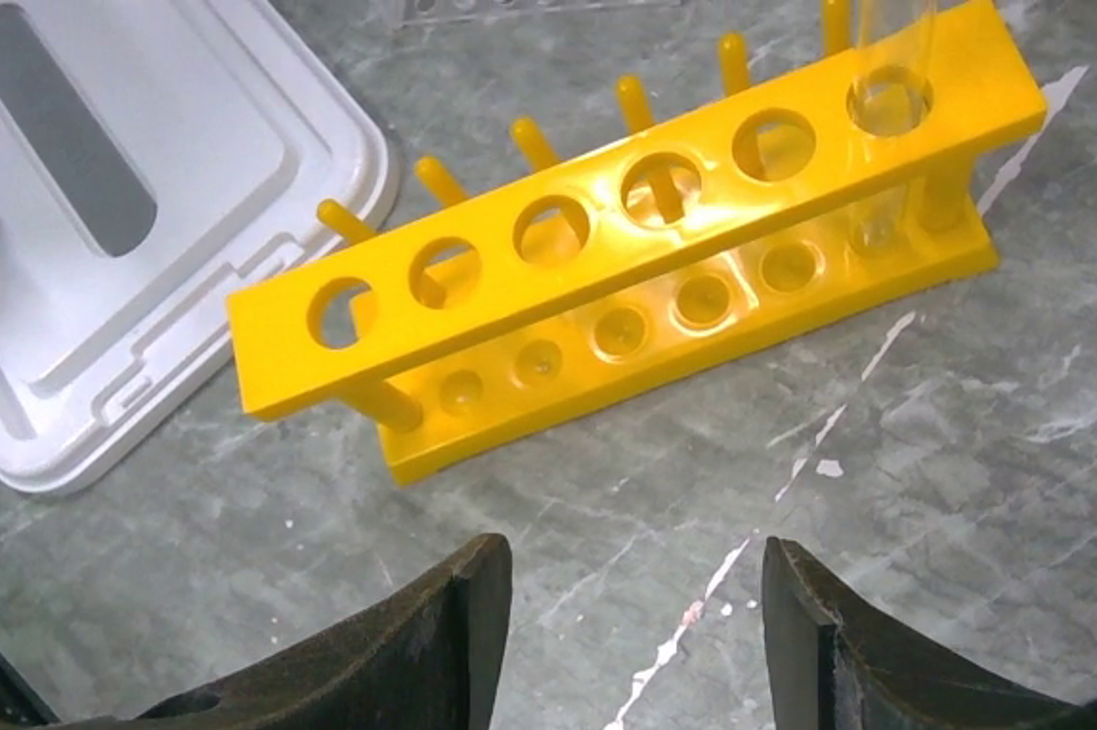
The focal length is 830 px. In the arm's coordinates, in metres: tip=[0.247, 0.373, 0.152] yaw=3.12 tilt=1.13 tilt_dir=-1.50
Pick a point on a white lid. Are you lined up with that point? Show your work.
White lid: at (69, 249)
Spot straight below the gripper: (732, 611)
Offset right in the picture ≈ -0.282 m
Offset up in the picture ≈ 0.154 m
Picture right, in the arm's axes = (cos(yaw), sin(yaw)) = (cos(3.12), sin(3.12)) = (-1.000, 0.022)
Picture up, in the arm's axes = (-sin(yaw), cos(yaw)) = (-0.022, -1.000)
Move = offset right × picture right + offset up × picture up = -0.282 × (-1.000, 0.022) + 0.154 × (-0.022, -1.000) = (0.279, -0.160) m
Target = tip + move = (0.247, 0.373) + (0.279, -0.160) = (0.526, 0.213) m
Distance to move = √(0.279² + (-0.160)²) = 0.322 m
Lined up (within 0.02 m)? 0.322 ≥ 0.02, so no
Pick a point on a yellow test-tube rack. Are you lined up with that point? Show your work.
Yellow test-tube rack: at (694, 243)
Spot straight below the gripper: (732, 611)
Offset right in the picture ≈ 0.003 m
Offset up in the picture ≈ 0.089 m
Picture right, in the arm's axes = (cos(yaw), sin(yaw)) = (cos(3.12), sin(3.12)) = (-1.000, 0.022)
Picture up, in the arm's axes = (-sin(yaw), cos(yaw)) = (-0.022, -1.000)
Move = offset right × picture right + offset up × picture up = 0.003 × (-1.000, 0.022) + 0.089 × (-0.022, -1.000) = (-0.005, -0.089) m
Target = tip + move = (0.247, 0.373) + (-0.005, -0.089) = (0.242, 0.284) m
Distance to move = √((-0.005)² + (-0.089)²) = 0.089 m
Lined up (within 0.02 m)? 0.089 ≥ 0.02, so no
